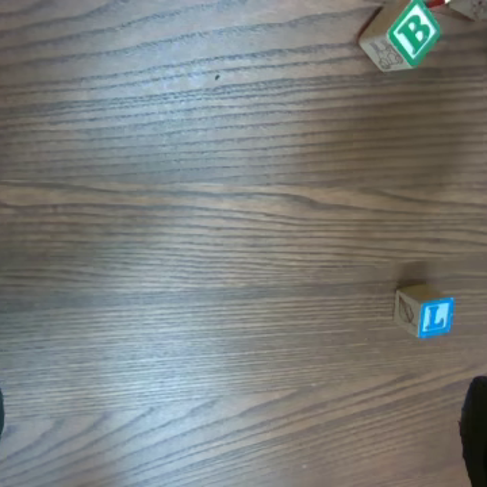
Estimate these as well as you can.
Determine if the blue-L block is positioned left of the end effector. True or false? False
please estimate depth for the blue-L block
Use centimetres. Around 33.2 cm
